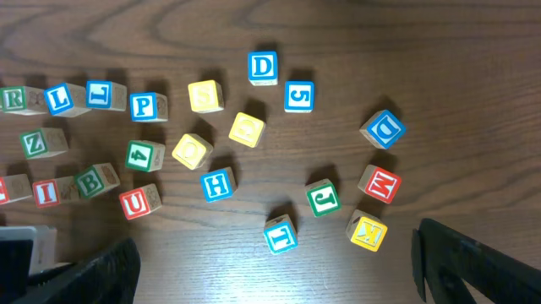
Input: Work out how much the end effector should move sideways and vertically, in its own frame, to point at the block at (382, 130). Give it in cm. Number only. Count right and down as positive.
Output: [11.7, 2.7]
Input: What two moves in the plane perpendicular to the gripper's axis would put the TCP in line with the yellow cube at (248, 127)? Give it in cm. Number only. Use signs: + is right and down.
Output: [-2.2, 2.8]
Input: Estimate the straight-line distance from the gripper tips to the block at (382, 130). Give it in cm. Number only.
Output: 22.9
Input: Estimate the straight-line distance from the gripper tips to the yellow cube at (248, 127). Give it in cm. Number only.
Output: 20.9
